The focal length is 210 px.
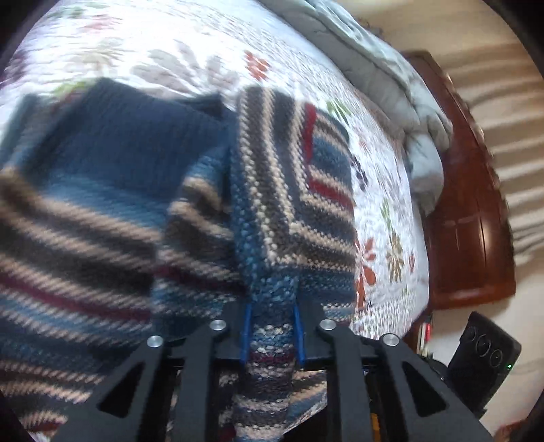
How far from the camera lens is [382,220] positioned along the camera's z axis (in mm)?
445

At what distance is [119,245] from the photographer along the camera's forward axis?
0.350 feet

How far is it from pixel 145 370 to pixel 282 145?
0.142 meters

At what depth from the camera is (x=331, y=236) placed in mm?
144

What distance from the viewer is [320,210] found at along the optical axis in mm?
140

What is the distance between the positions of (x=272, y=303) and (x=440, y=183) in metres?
0.962

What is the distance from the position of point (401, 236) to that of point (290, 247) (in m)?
0.557

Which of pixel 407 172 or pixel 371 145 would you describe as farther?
pixel 407 172

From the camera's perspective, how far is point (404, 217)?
22.62 inches

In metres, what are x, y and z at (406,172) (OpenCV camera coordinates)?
(0.534, -0.230, 0.675)

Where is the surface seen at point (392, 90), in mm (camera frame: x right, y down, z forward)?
(448, -517, 545)

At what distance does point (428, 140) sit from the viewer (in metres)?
0.638

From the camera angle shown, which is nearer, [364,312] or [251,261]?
[251,261]

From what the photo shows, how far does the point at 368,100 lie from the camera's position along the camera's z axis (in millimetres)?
592

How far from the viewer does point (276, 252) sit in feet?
0.348

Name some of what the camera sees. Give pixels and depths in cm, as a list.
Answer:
- grey duvet (390, 77): 51.4 cm
- sweater (272, 211): 11.4 cm

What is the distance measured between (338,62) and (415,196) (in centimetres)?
62.2

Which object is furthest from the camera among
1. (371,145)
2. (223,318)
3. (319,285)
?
(371,145)
